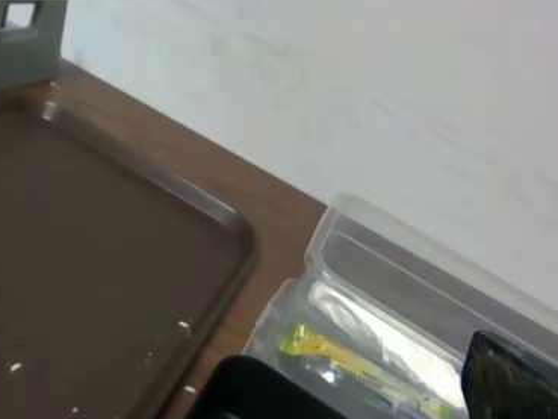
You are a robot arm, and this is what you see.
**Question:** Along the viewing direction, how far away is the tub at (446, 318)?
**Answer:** Close to 40.2 cm.

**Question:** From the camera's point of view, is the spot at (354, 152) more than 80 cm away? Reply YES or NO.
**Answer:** NO.

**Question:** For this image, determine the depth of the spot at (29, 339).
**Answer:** The spot at (29, 339) sits about 27.4 cm away.

